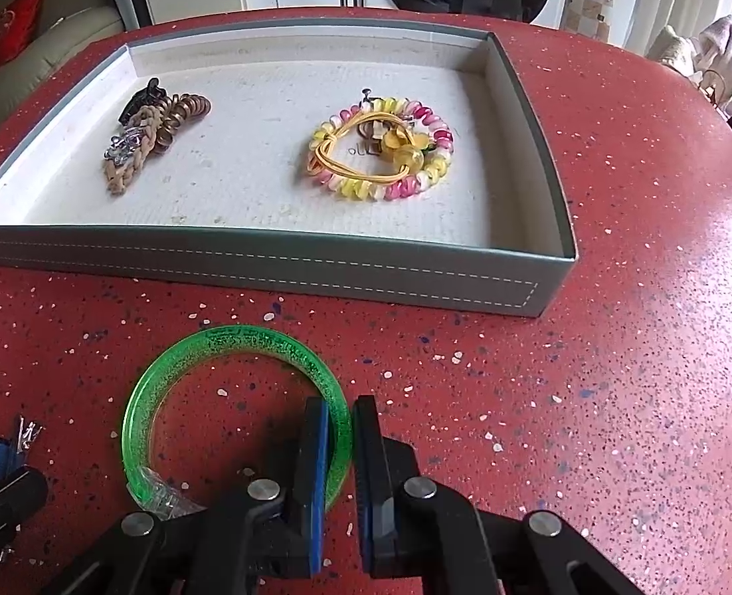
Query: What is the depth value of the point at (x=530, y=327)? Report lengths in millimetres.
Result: Looks like 149 millimetres.
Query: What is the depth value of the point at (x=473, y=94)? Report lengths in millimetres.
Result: Looks like 236 millimetres.
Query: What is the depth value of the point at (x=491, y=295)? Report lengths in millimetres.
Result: Looks like 139 millimetres.
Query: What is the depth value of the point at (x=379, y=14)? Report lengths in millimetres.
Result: Looks like 339 millimetres.
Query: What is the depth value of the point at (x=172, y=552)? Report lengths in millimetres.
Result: Looks like 60 millimetres.
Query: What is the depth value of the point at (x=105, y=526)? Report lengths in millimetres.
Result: Looks like 103 millimetres.
